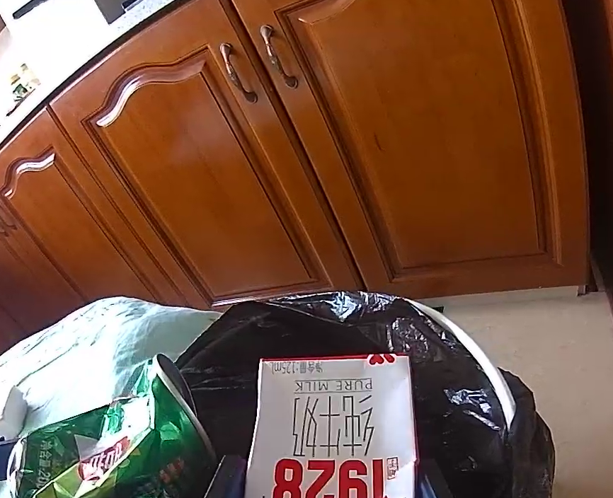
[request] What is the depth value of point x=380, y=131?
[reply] 672 millimetres
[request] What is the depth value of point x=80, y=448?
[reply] 137 millimetres
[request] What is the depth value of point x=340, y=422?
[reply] 109 millimetres
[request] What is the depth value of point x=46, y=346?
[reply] 594 millimetres
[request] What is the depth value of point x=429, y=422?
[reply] 205 millimetres
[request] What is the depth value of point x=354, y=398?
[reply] 114 millimetres
